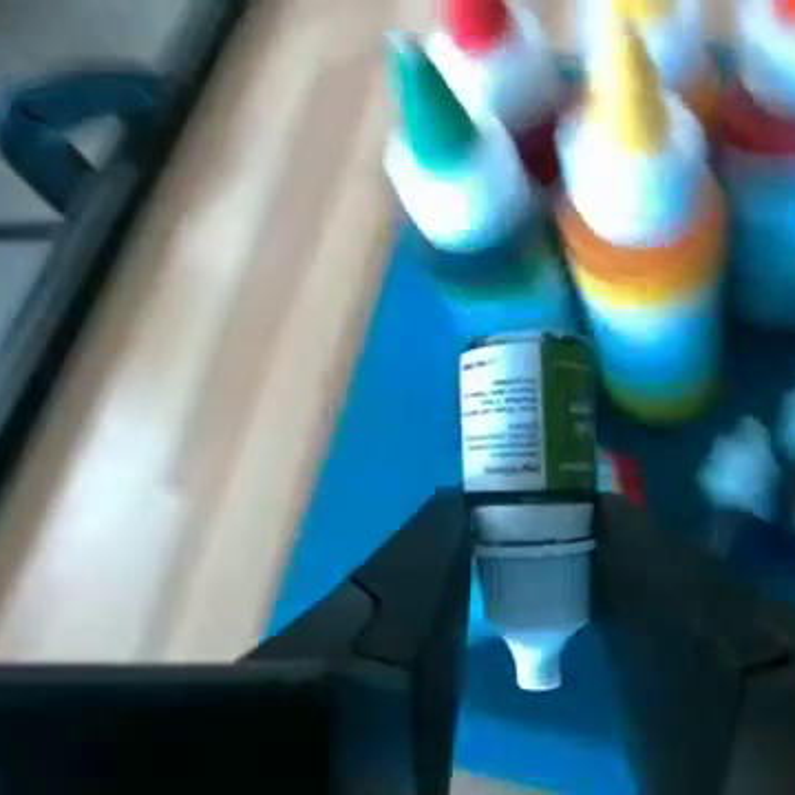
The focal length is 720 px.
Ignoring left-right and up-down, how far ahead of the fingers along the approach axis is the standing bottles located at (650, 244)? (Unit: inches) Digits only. 2.2
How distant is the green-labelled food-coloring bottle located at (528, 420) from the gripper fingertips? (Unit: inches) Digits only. 0.8
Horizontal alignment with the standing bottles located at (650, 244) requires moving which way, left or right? right
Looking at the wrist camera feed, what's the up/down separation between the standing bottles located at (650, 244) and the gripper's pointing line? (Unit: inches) up 1.4
